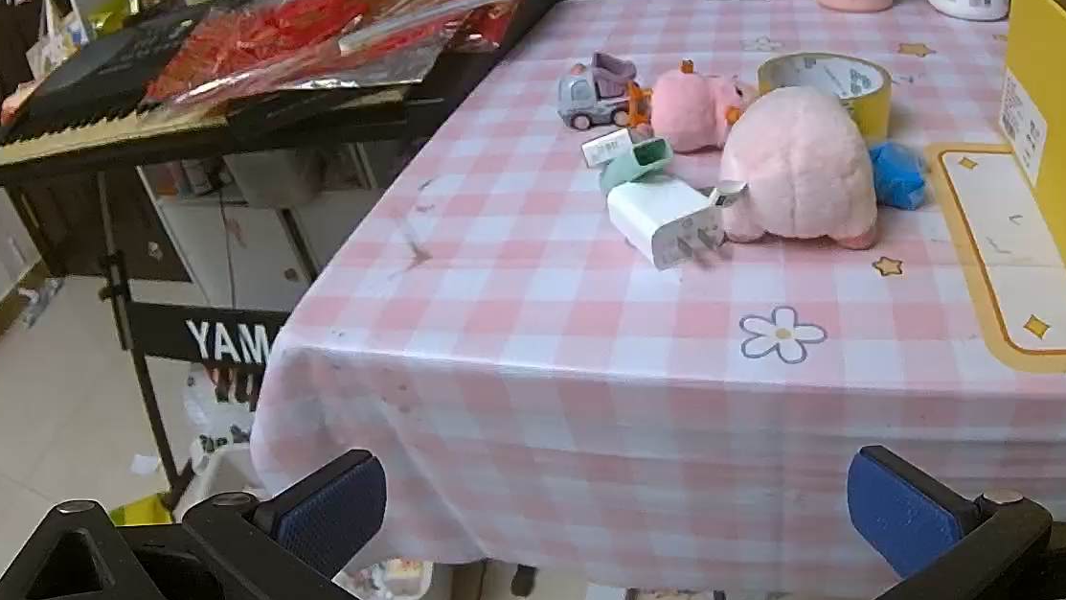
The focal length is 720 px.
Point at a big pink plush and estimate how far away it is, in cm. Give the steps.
Location: (800, 168)
Edge pixels: (720, 160), (872, 171)
Size in the image = √((872 − 720)² + (171 − 160)²) = 152 px
Real size ≈ 7.6 cm
Distance = focal length × real size ÷ size in the image = 720 × 7.6 ÷ 152 = 36.0 cm
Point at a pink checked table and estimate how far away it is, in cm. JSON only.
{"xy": [522, 311], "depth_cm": 36.3}
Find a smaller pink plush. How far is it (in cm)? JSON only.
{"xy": [690, 105], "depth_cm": 44.3}
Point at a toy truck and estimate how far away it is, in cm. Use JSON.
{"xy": [594, 91], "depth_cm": 49.9}
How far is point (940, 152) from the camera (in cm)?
44.0
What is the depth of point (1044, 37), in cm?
35.1
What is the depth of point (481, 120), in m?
0.56
